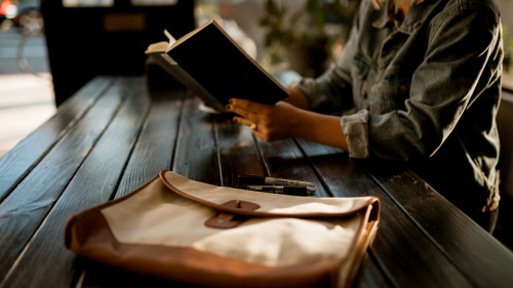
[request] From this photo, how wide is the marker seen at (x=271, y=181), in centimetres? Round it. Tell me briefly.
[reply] About 1 cm, judging by the image.
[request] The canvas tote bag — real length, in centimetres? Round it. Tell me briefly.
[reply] About 36 cm, I think.
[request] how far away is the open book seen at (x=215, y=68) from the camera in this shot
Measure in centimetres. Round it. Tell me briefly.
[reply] About 121 cm from the camera.
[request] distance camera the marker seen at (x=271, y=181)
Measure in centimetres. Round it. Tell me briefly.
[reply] Approximately 109 cm.
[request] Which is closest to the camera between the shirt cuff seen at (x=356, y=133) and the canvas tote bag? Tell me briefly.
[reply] Should be the canvas tote bag.
